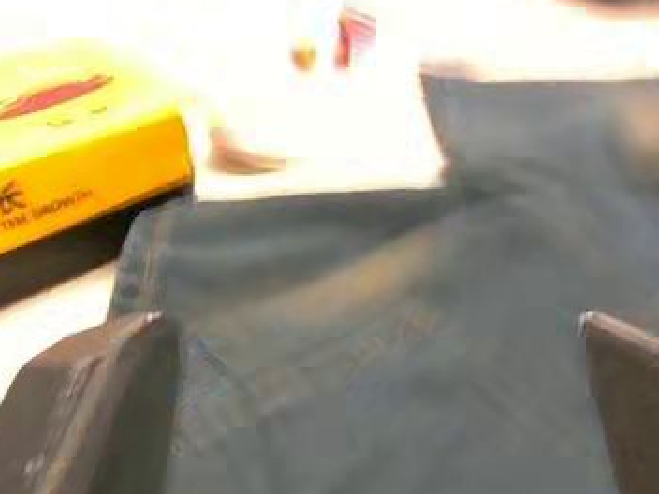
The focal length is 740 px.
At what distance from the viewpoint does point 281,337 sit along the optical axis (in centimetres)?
28.3

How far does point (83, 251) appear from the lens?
0.362 meters

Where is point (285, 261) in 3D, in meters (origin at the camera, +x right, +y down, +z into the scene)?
(-0.020, 0.006, 0.318)

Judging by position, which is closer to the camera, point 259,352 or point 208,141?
point 259,352

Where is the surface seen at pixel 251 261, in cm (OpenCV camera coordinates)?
(-3.4, 0.6, 32.1)

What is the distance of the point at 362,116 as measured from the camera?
432 millimetres

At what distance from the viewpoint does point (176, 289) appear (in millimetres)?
318

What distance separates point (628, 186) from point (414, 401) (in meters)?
0.158

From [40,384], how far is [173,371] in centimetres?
2.3

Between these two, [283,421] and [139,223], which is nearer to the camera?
[283,421]

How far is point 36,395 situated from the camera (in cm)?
7.0

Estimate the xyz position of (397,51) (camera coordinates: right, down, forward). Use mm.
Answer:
(45, -131, 506)

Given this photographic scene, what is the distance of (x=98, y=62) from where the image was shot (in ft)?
1.351

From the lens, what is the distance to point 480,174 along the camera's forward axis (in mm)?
358

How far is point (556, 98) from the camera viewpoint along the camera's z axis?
1.354 feet

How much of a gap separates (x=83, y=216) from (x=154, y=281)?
60 millimetres

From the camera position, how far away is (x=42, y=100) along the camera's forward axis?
0.378m

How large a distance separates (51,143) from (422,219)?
0.561 feet

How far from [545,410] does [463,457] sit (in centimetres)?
3.3

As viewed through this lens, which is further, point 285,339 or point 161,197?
point 161,197

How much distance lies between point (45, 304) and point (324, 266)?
131mm
